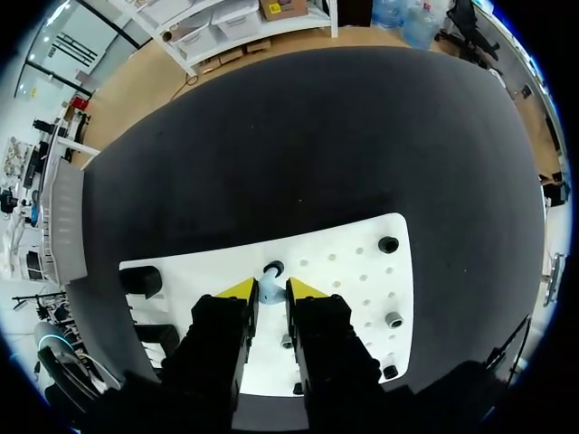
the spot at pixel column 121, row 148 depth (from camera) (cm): 19.9
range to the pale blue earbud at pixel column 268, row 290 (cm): 9.2
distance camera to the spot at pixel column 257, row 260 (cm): 13.4
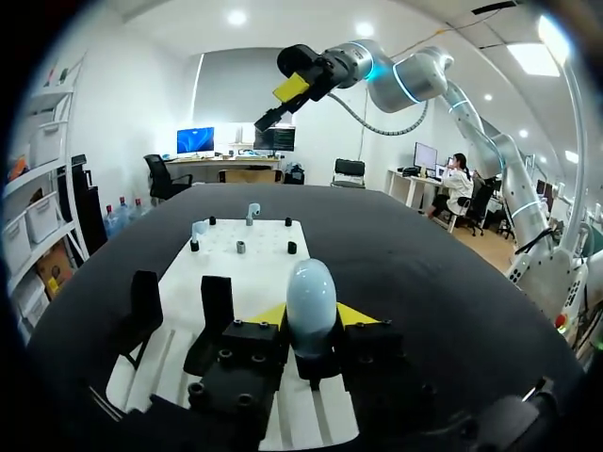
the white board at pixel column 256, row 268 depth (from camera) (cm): 19.8
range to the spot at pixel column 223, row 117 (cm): 231.9
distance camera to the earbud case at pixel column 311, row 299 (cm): 8.6
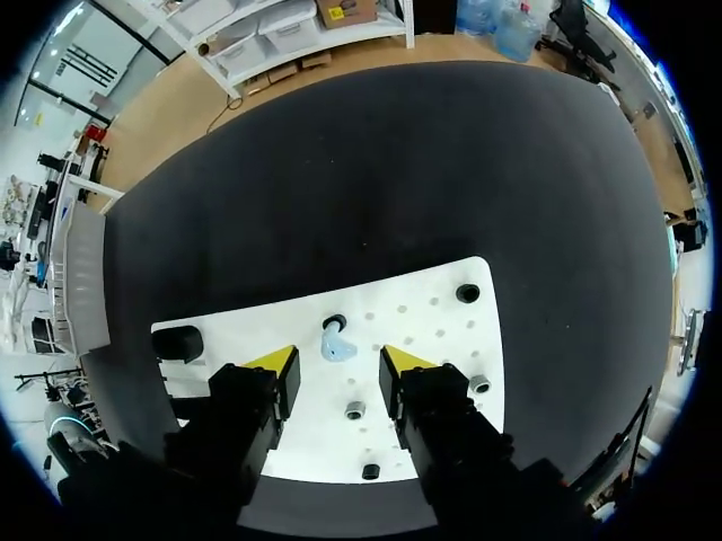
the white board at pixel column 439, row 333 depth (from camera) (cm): 13.0
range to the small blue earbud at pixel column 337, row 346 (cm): 10.9
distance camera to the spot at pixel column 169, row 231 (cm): 19.1
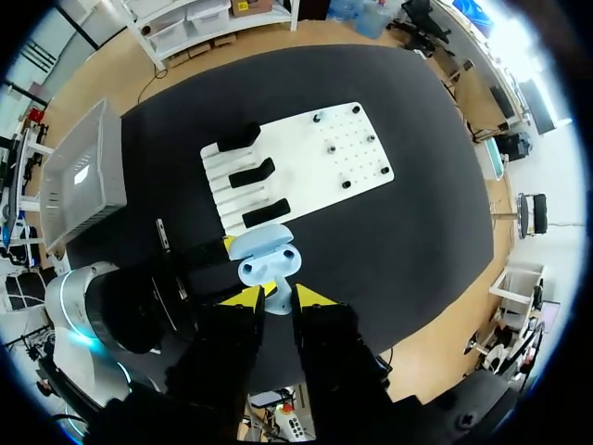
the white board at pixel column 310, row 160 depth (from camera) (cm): 29.5
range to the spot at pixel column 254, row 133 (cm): 25.9
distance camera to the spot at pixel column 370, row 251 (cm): 30.3
